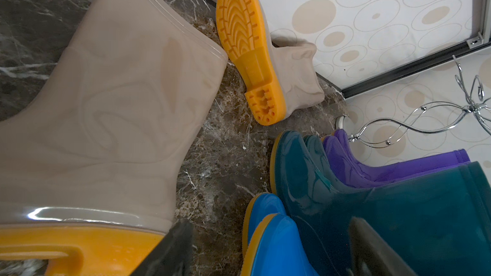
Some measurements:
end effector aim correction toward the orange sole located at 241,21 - Left: 4.6 cm / up: 5.1 cm.
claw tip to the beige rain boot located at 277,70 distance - 29.8 cm.
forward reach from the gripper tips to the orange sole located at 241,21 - 30.8 cm.
